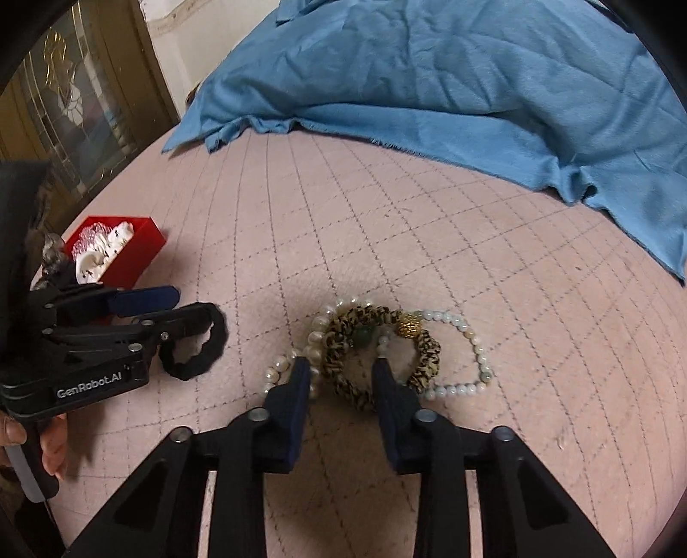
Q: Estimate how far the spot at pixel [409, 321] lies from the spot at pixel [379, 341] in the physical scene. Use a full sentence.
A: Taking depth into account, the spot at pixel [379, 341] and the spot at pixel [409, 321] are 2cm apart.
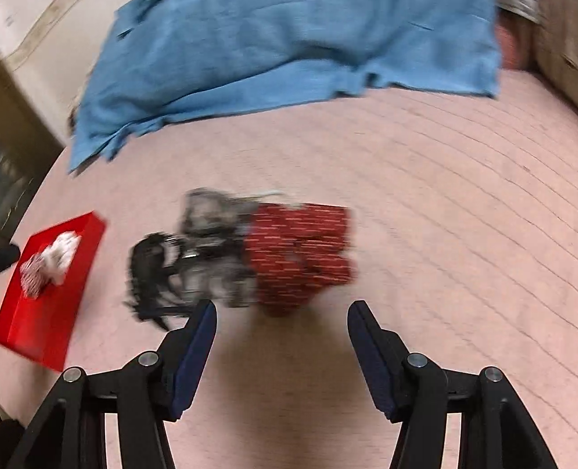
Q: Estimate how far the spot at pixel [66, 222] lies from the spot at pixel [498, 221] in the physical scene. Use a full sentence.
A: Taking depth into account, the spot at pixel [498, 221] and the spot at pixel [66, 222] are 58cm apart.
